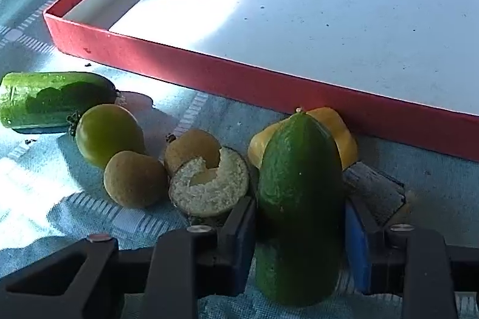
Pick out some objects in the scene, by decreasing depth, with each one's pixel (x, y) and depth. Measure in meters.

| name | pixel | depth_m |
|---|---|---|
| green tomato | [103, 131] | 0.210 |
| brown kiwi | [195, 143] | 0.209 |
| brown kiwi | [131, 179] | 0.197 |
| green cucumber piece | [300, 190] | 0.129 |

